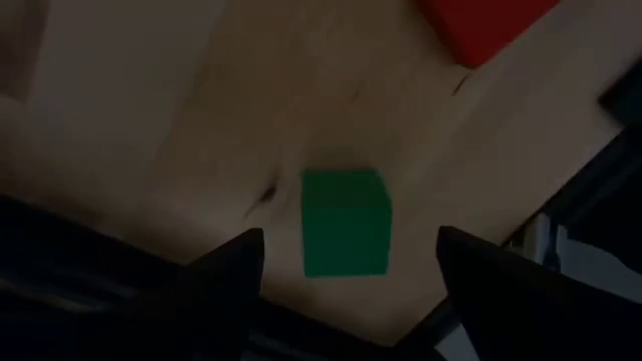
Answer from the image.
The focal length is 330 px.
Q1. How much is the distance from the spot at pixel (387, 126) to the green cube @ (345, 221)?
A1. 4.1 cm

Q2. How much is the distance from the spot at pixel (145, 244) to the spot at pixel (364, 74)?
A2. 11.6 cm

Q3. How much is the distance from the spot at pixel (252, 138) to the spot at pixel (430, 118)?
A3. 6.7 cm

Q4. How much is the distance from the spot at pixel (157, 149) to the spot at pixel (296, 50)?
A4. 6.4 cm

